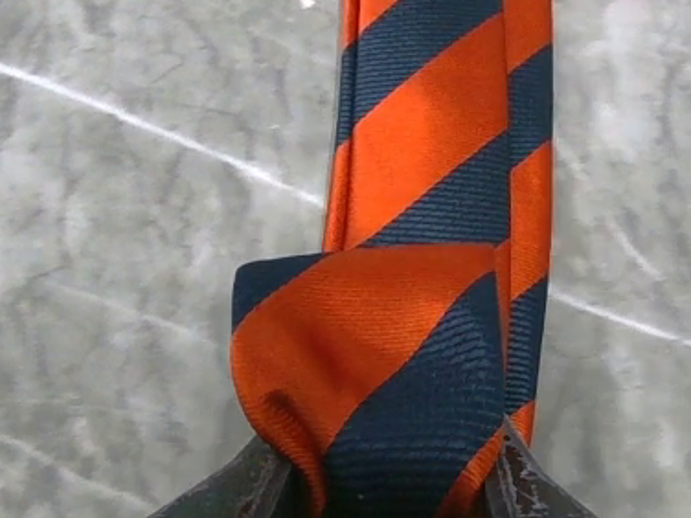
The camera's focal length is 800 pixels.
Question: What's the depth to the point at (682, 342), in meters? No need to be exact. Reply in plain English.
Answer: Somewhere near 0.16 m.

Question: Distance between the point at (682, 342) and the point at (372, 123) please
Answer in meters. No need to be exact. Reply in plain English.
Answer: About 0.08 m.

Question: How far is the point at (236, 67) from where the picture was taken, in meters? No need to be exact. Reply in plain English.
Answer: 0.20 m.

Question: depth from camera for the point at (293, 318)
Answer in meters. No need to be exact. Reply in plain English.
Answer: I'd say 0.12 m.

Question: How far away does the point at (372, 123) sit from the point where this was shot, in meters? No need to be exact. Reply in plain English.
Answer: Somewhere near 0.18 m.

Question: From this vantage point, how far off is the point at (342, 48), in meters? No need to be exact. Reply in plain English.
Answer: It's about 0.19 m away.

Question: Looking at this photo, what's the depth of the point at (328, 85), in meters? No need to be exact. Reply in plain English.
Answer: Close to 0.19 m.

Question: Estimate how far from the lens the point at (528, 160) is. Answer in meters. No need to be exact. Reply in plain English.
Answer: Approximately 0.17 m.

